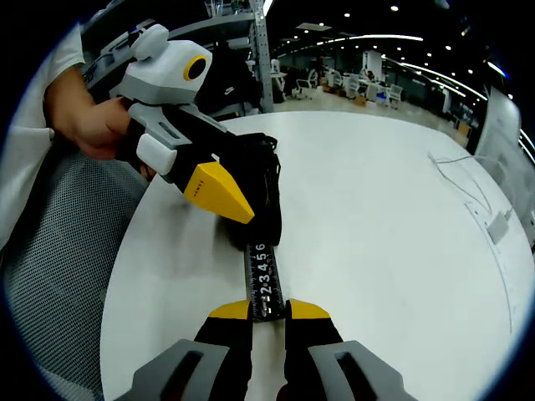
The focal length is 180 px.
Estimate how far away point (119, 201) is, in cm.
21.2
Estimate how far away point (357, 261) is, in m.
0.145
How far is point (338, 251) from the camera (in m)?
0.154
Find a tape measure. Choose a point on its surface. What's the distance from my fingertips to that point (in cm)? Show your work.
Where the fingertips would meet: at (274, 292), depth ≈ 12.5 cm
Tape measure: at (262, 281), depth ≈ 12.1 cm
Forward = object depth − fingertip depth = 12.1 − 12.5 = -0.4 cm
Right of the fingertips ≈ -0.9 cm
Down from the fingertips ≈ -1.1 cm
Straight-line distance = √(forward² + right² + down²) = √((-0.4)² + (-0.9)² + (-1.1)²) = 1.5 cm
